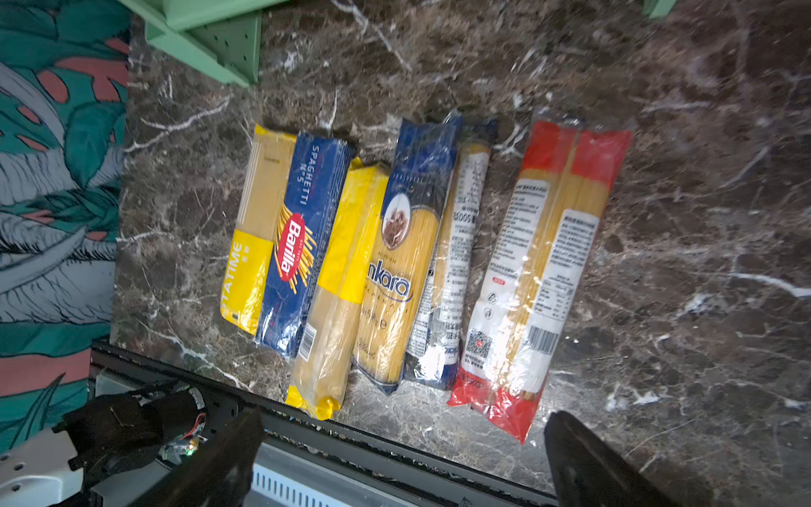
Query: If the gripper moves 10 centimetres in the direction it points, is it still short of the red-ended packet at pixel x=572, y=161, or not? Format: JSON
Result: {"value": true}
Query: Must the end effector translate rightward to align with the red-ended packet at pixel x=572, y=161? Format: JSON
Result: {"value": true}
